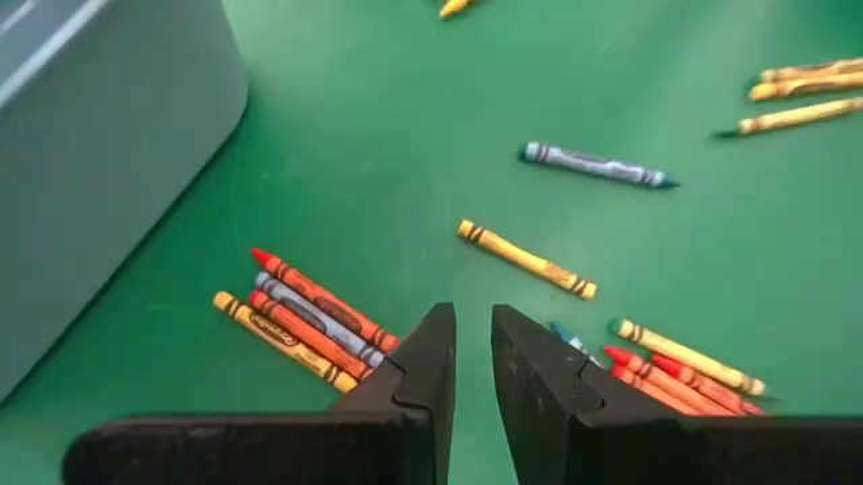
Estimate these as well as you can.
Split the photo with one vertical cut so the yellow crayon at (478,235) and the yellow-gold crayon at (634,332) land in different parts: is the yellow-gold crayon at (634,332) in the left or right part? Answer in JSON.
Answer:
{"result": "right"}
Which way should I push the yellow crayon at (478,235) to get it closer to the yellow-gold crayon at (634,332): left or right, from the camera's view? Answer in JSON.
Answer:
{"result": "right"}
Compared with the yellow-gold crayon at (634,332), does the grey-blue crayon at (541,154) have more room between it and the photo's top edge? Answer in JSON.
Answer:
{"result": "no"}
